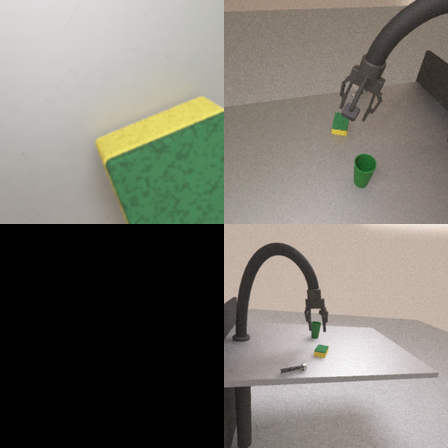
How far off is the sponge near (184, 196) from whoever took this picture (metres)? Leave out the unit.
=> 0.180
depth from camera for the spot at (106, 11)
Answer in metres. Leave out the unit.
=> 0.182
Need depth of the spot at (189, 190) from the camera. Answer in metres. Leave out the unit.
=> 0.179
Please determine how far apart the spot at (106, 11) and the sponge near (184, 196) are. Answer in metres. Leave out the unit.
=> 0.092
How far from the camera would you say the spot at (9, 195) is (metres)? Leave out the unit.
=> 0.197
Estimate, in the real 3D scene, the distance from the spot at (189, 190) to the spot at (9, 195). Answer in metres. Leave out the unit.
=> 0.091
